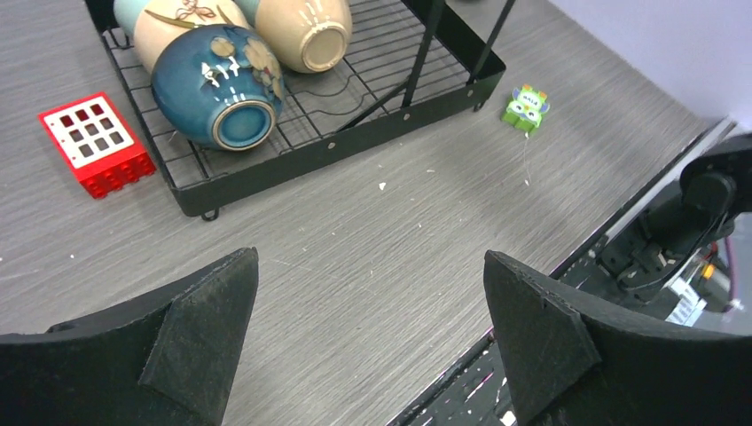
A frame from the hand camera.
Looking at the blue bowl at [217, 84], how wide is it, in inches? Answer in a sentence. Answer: Side to side, the width of the blue bowl at [217, 84] is about 4 in.
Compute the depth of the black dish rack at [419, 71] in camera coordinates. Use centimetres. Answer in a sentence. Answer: Looking through the camera, the black dish rack at [419, 71] is about 37 cm away.
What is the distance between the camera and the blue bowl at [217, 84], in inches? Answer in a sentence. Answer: Along the camera's viewing axis, the blue bowl at [217, 84] is 13 in out.
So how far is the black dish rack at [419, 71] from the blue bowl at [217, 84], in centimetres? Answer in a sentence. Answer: The Euclidean distance from the black dish rack at [419, 71] to the blue bowl at [217, 84] measures 18 cm.
